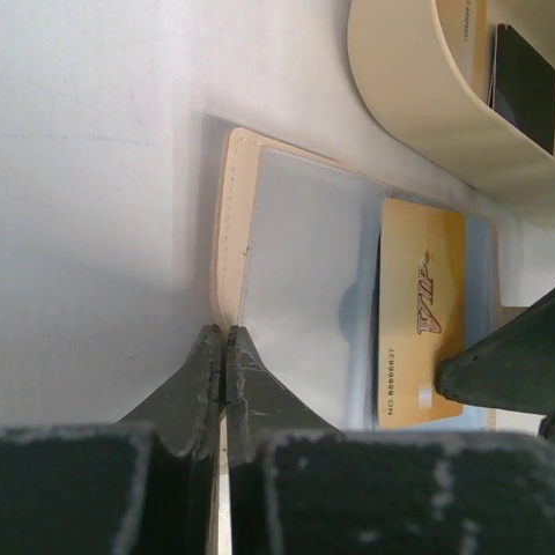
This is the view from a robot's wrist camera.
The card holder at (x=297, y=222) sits 47 mm from the gripper's fingertips.
